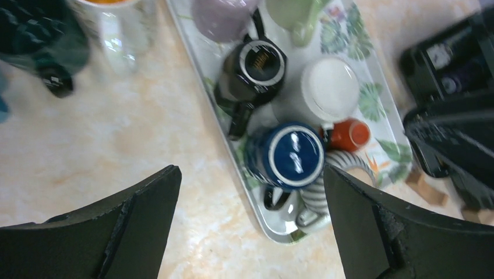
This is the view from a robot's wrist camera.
Sideways distance, fingertips to the tray seen at (340,39) in millimetres? A rough figure will do.

right by 155 millimetres

Which direction and how far sideways to align the fingertips with the mug seen at (43,45) in millimetres? A rough figure will do.

left by 211 millimetres

I'd like the distance from the camera to the tray seen at (340,39). (Unit: millimetres) A rough figure will do.

435 millimetres

Robot self-check: advance 80 millimetres in gripper direction; still short of the mug seen at (43,45)? True or false?

true

